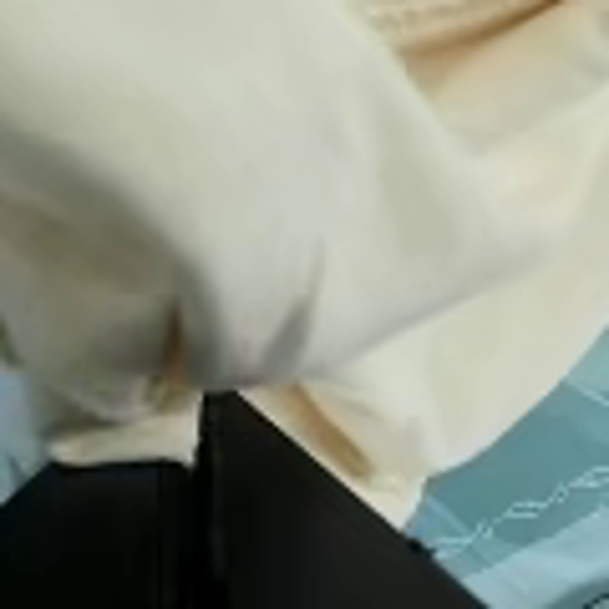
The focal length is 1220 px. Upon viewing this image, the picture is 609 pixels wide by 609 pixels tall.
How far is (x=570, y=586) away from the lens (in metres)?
0.40

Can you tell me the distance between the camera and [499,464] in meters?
0.31

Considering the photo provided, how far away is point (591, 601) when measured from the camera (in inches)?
16.57

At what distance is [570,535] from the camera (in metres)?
0.37

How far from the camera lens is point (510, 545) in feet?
1.14

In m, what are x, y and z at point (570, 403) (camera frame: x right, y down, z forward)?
(0.068, 0.025, 0.322)

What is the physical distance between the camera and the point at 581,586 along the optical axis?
1.333 ft

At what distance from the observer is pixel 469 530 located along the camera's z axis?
32.1 centimetres

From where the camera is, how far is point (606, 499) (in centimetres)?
37.9

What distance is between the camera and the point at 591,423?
0.34 metres
